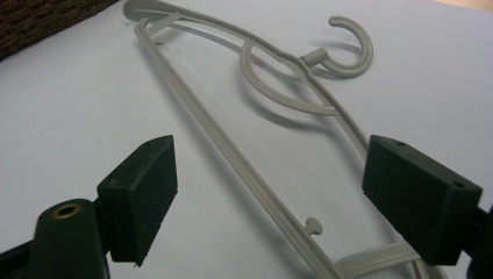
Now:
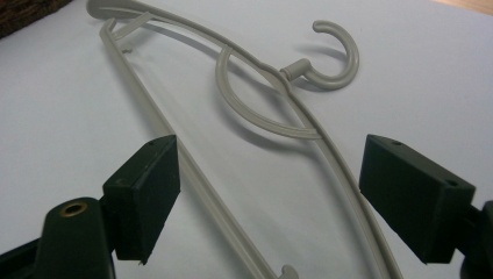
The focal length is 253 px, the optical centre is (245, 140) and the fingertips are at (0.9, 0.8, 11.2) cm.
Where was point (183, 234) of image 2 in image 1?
[209, 199]
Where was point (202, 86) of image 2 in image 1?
[227, 74]
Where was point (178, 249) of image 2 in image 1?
[204, 212]
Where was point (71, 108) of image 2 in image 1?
[107, 93]
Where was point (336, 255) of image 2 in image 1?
[357, 220]
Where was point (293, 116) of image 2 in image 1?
[312, 97]
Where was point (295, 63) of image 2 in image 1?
[313, 52]
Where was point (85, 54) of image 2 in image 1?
[120, 48]
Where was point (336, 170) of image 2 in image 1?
[354, 144]
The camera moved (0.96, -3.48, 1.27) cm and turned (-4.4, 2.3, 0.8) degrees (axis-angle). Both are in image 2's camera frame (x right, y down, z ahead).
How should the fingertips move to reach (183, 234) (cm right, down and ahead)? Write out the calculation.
Same point in image 1: (209, 199)
Lens distortion: small
Without the rotation = (209, 199) rotated by (4.4, -2.3, -0.8) degrees = (200, 180)
Shift in y = 180 - 234 = -54 px
Pixels from centre = 180 - 140 = 40 px
Depth = (focal length * move down - pixels from centre * move ahead) / shift = (253 * (-3.48) - 40 * 1.27) / (-54) = (-880.44 - 50.8) / (-54) = -931.24 / (-54) = 17.2 cm
Right of the camera = (x - centre x) * depth / focal length = (183 - 245) * 17.2 / 253 = -4.2 cm
Down from the camera = (y - centre y) * depth / focal length = (234 - 140) * 17.2 / 253 = 6.4 cm
From the fingertips = (right, down, depth) - fingertips = (-4.2, 6.4, 17.2) - (0.9, 0.8, 11.2) = (-5.1, 5.6, 6.0) cm
Between the fingers? no
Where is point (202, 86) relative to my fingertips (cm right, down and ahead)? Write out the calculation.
Same point in image 1: (227, 74)
Lens distortion: small
Without the rotation = (227, 74) rotated by (4.4, -2.3, -0.8) degrees = (215, 53)
Shift in y = 53 - 86 = -33 px
Pixels from centre = 53 - 140 = -87 px
Depth = (focal length * move down - pixels from centre * move ahead) / shift = (253 * (-3.48) - (-87) * 1.27) / (-33) = (-880.44 - (-110.49)) / (-33) = -769.95 / (-33) = 23.3 cm
Right of the camera = (x - centre x) * depth / focal length = (202 - 245) * 23.3 / 253 = -4.0 cm
Down from the camera = (y - centre y) * depth / focal length = (86 - 140) * 23.3 / 253 = -5.0 cm
From the fingertips = (right, down, depth) - fingertips = (-4.0, -5.0, 23.3) - (0.9, 0.8, 11.2) = (-4.9, -5.8, 12.1) cm
Between the fingers? no
